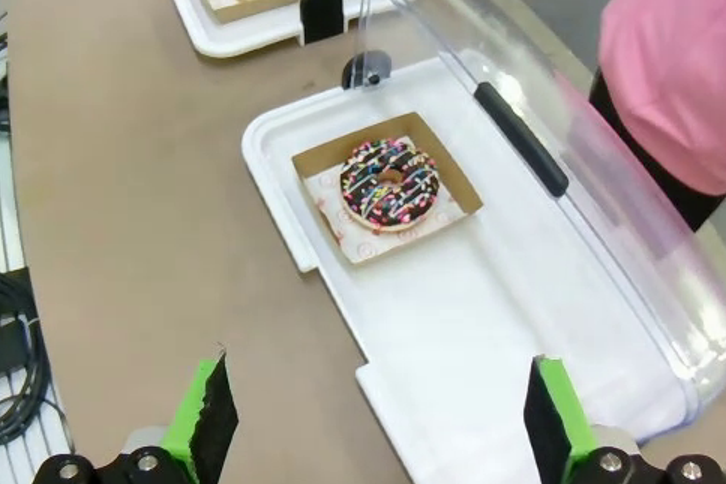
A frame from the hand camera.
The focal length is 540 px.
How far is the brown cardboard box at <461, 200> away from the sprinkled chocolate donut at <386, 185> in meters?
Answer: 0.074 meters
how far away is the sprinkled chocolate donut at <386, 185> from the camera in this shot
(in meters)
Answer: 0.501 meters
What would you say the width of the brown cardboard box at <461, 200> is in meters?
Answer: 0.138 meters
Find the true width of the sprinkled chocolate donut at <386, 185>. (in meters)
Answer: 0.091 meters
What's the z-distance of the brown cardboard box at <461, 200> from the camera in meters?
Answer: 0.512 meters
